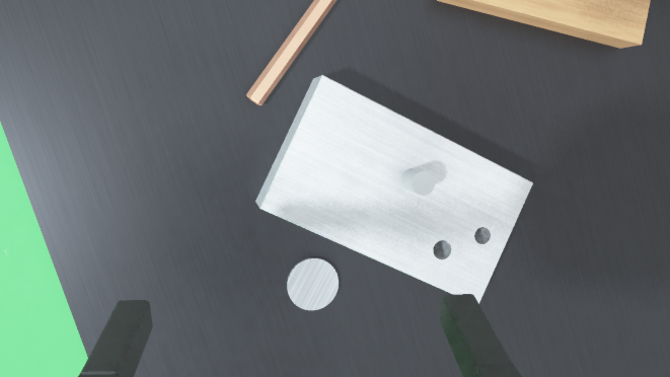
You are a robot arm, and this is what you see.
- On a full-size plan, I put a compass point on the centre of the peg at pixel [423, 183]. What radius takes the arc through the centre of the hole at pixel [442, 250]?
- 0.03m.
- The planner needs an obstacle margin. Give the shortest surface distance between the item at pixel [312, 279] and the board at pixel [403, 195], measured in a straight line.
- 0.01m.
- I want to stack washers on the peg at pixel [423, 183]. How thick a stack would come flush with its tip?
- 0.01m.
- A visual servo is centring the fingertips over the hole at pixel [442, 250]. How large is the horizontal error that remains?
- 0.08m.
